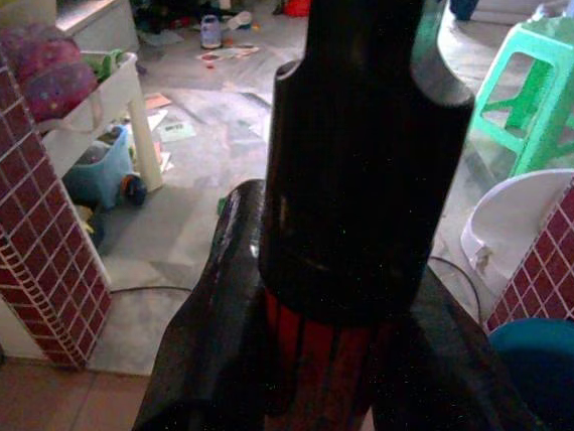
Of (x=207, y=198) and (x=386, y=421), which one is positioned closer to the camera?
(x=386, y=421)

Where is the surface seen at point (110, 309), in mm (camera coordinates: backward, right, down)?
(-886, -388, 207)

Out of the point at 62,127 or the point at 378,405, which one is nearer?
the point at 378,405

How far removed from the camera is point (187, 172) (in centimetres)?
125.6

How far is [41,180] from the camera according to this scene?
2.111 ft

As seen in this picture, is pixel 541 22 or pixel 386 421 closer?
pixel 386 421

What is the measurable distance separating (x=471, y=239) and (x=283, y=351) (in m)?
1.01

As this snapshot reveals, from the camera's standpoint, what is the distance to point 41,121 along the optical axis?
743mm

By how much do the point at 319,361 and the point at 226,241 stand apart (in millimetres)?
27

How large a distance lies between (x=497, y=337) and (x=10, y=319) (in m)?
0.81

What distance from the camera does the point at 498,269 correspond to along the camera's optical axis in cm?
90.1

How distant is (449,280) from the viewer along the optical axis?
37.36 inches

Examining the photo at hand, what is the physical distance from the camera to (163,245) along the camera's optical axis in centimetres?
103.4

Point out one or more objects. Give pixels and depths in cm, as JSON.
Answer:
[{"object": "white basin", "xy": [513, 227], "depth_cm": 96.4}, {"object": "red handle", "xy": [311, 393], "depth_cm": 6.7}, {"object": "green plastic stool", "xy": [533, 92], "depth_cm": 133.4}]

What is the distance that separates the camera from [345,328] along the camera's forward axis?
0.194 feet

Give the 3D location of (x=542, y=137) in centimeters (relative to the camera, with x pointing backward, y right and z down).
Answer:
(-109.2, 68.1, -20.8)

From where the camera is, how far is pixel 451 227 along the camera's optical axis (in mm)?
1082
